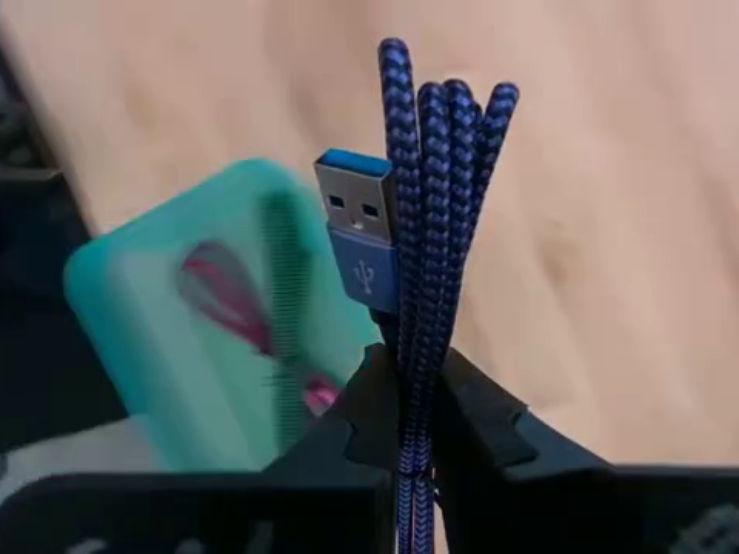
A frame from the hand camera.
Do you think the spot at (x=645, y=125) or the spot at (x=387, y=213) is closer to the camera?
spot at (x=387, y=213)
